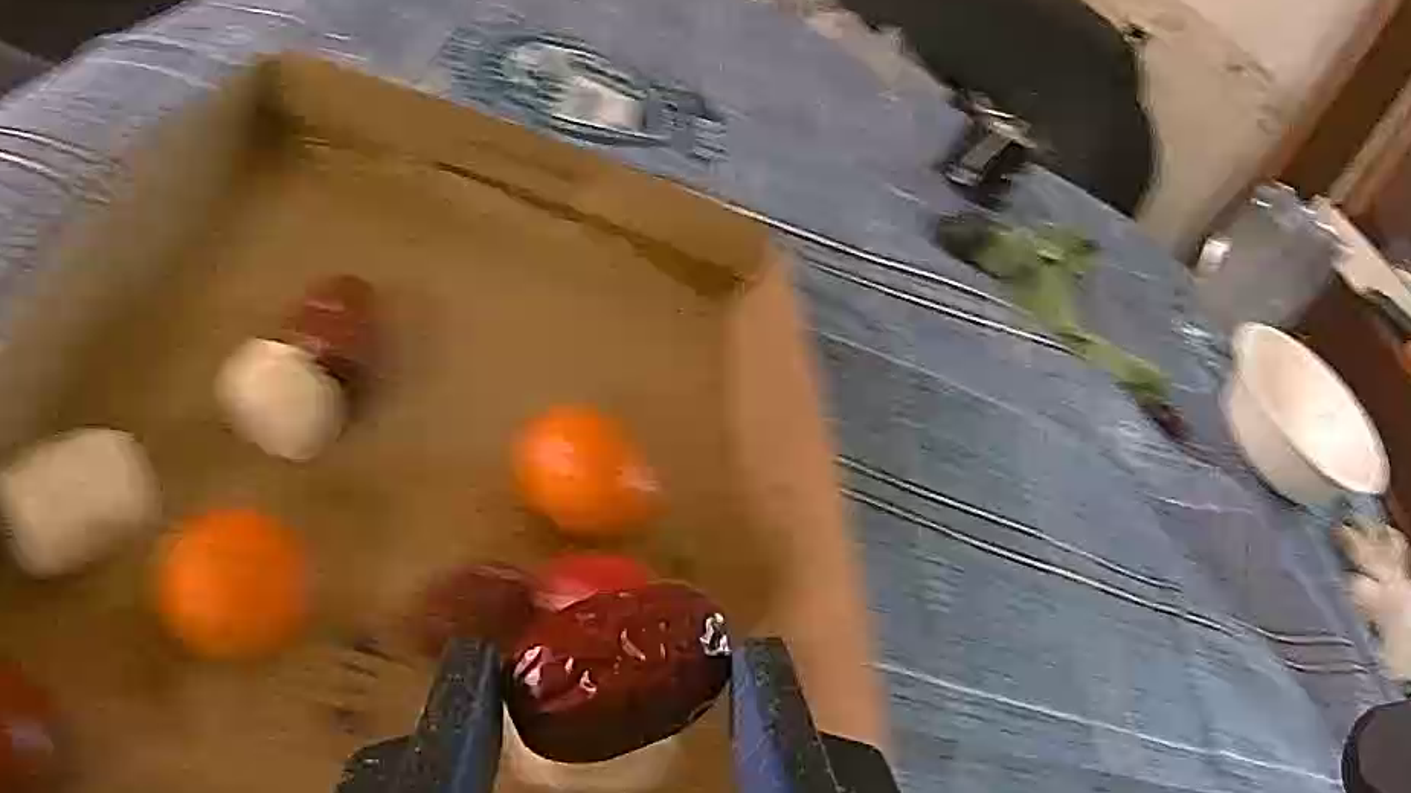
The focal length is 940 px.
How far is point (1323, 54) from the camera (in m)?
1.359
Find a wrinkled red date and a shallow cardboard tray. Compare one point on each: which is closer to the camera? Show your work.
Wrinkled red date: at (609, 676), depth ≈ 11.6 cm
Shallow cardboard tray: at (533, 270), depth ≈ 32.6 cm
Comparison: 11.6 < 32.6
Answer: wrinkled red date
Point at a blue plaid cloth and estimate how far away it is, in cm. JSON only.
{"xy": [1126, 648], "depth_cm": 33.1}
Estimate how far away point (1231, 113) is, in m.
1.460
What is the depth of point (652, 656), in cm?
11.8
